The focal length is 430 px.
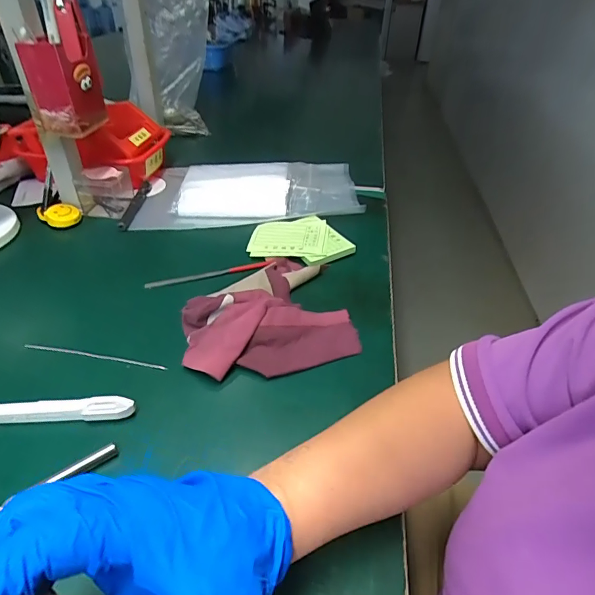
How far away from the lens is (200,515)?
186 mm

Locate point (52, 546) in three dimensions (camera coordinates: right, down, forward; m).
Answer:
(-0.087, 0.088, 0.152)

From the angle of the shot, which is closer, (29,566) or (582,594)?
(29,566)

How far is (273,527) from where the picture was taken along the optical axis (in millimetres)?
208

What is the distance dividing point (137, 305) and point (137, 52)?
53.6 cm

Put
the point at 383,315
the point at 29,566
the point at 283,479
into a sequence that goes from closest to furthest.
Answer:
the point at 29,566 < the point at 283,479 < the point at 383,315

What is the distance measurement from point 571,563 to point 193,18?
3.336ft

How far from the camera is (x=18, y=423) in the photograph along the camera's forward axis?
1.136 ft

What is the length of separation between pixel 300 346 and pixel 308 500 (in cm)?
18.9

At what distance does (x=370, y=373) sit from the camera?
0.395m

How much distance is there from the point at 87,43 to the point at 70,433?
1.499 feet

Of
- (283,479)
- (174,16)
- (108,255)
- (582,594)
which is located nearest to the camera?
(582,594)

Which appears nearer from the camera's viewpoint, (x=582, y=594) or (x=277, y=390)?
(x=582, y=594)

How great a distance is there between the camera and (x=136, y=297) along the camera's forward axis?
521mm

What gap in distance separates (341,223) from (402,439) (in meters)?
0.367

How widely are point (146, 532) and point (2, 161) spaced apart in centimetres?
68.3

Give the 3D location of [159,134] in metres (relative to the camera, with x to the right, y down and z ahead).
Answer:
(-0.232, -0.274, 0.724)

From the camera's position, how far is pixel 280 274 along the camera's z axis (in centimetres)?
48.5

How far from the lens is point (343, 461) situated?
25.5cm

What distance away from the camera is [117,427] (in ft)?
1.134

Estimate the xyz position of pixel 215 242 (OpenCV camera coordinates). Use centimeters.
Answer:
(-10.8, -7.3, 56.9)

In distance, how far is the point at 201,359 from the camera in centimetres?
38.2

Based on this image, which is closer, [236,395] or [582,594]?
[582,594]
